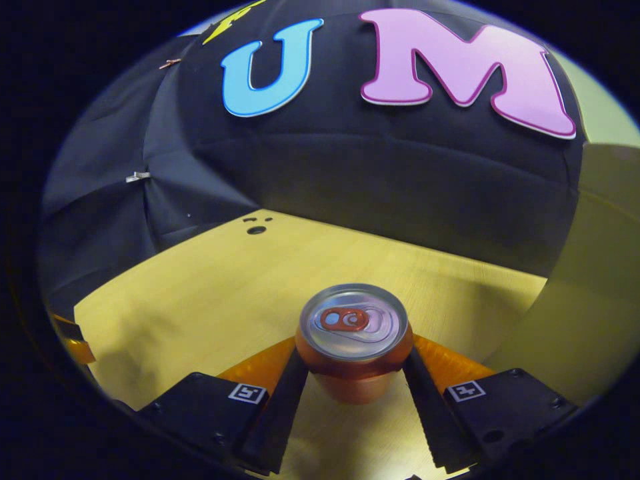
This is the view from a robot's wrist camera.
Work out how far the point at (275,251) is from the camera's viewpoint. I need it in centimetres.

51.2 centimetres.

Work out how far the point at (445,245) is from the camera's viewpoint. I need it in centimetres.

42.7 centimetres.

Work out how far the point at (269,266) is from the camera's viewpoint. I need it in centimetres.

45.2 centimetres.

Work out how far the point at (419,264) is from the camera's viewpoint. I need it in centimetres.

41.0 centimetres.

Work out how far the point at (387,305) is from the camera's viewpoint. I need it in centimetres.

10.4 centimetres.

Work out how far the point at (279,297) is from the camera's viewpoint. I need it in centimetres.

35.9 centimetres.

